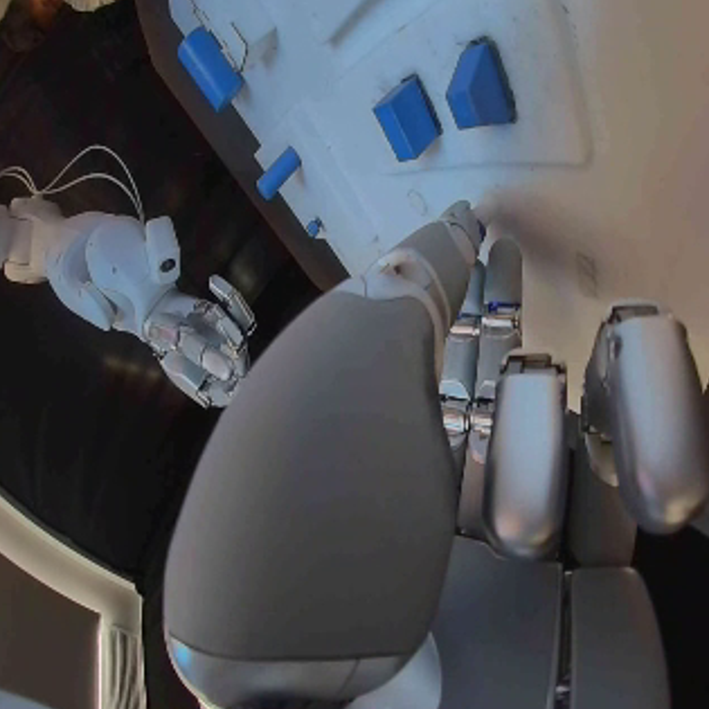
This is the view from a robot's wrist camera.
* **sensor-to-spot at (570, 221) distance:** 10 cm
* **the spot at (539, 120) z-depth:** 8 cm
* **the spot at (178, 431) camera distance:** 117 cm
* **sensor-to-spot at (201, 70) distance:** 20 cm
